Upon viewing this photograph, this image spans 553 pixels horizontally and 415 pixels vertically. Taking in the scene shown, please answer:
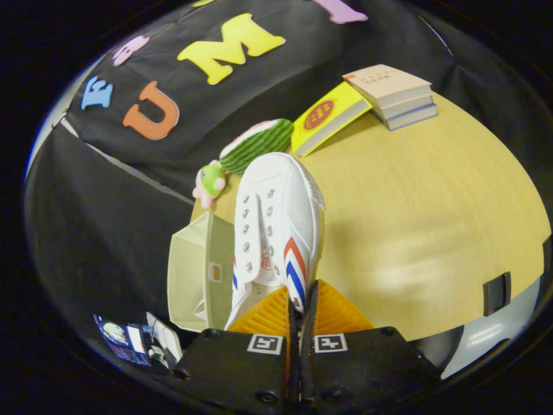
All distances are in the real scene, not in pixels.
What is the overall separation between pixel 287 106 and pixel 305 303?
76.1cm

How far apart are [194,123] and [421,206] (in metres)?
0.89

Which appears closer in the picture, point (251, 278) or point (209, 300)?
point (251, 278)

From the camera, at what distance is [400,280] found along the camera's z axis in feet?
0.76

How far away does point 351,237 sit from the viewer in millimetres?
340

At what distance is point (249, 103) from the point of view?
63.2 cm

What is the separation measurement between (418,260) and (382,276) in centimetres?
7.1

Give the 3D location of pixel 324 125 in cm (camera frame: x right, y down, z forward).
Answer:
(11.9, -24.9, 43.6)

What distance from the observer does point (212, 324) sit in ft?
0.85

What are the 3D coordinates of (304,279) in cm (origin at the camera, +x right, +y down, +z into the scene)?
(1.8, 5.7, 11.8)

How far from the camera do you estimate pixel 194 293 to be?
44.9 centimetres

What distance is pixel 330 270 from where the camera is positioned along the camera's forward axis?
0.33 metres

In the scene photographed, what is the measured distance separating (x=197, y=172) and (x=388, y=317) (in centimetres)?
107.4

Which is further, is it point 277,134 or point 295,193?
point 277,134

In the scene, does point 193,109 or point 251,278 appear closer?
point 251,278

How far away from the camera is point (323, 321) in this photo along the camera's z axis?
8.2 centimetres

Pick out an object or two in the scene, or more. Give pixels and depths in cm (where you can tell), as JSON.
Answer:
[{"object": "white shoe", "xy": [273, 225]}, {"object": "pale green storage box", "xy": [198, 271], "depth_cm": 50.4}, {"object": "wooden table", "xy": [423, 230], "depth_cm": 25.0}, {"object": "yellow book", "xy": [328, 118], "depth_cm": 43.2}]

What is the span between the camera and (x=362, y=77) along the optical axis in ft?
1.25
